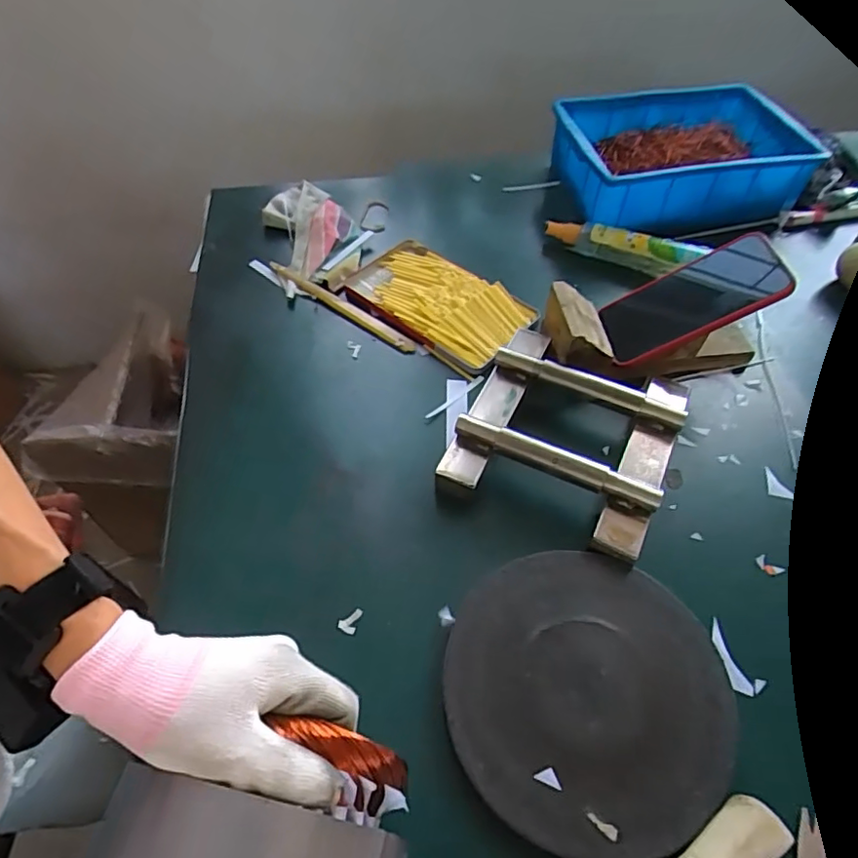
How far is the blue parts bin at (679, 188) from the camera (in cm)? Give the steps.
Edge pixels: (553, 174), (828, 152)
Physical size: about 37.0 cm
Size in the image = sqrt((828 - 553)^2 + (174 - 152)^2) = 276 px
Focal length: about 580 px
Depth = focal length * physical size / size in the image = 580 * 37.0 / 276 = 77.8 cm
